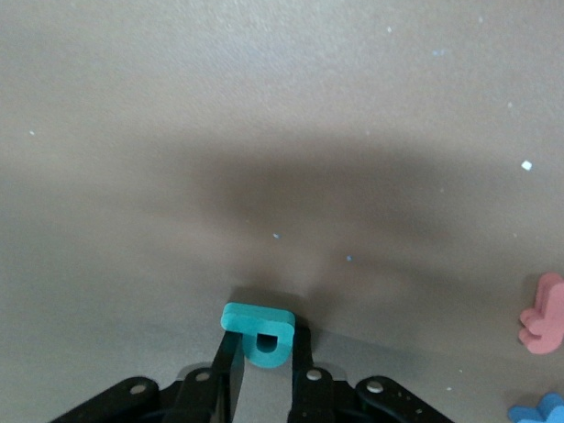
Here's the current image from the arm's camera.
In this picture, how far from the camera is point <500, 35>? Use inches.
It's about 4.6 inches away.
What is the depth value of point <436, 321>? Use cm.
Its depth is about 15.2 centimetres.
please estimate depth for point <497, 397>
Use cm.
Maybe 16.3 centimetres.
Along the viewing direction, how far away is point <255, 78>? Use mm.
125 millimetres or so.
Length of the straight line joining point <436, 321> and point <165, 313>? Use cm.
Around 11.9 centimetres.
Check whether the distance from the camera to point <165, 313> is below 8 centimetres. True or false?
false
